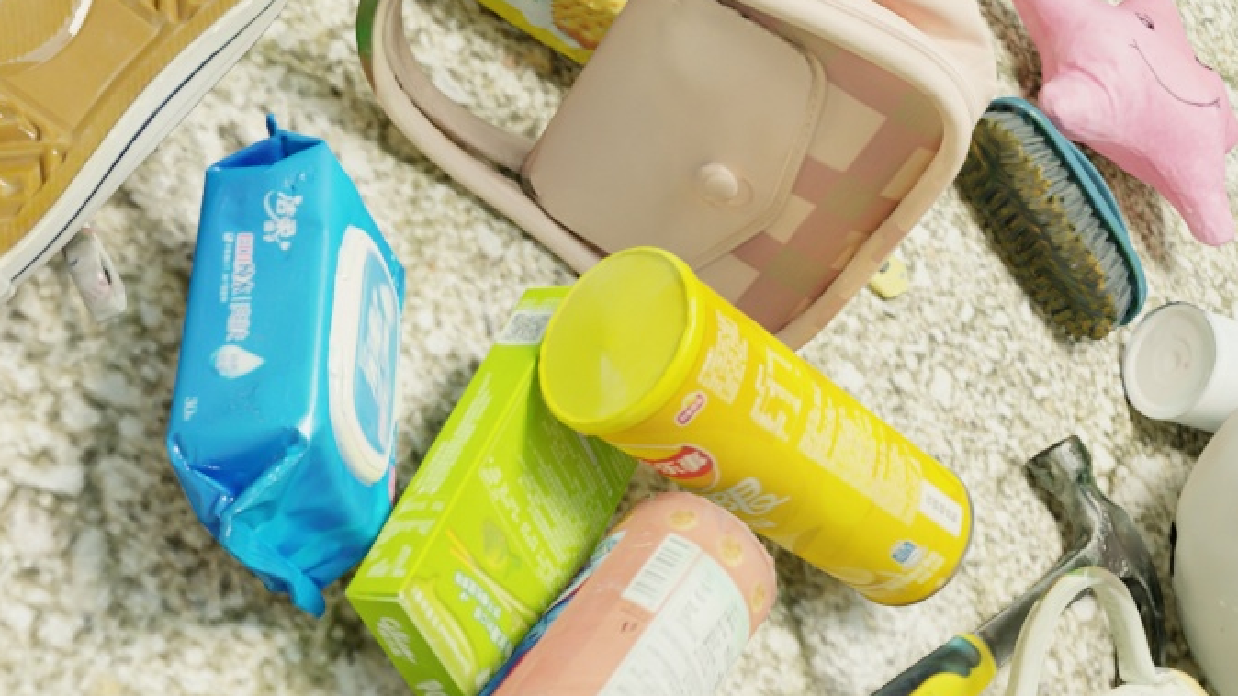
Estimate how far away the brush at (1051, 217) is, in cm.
92.3
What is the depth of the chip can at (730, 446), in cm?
67.2
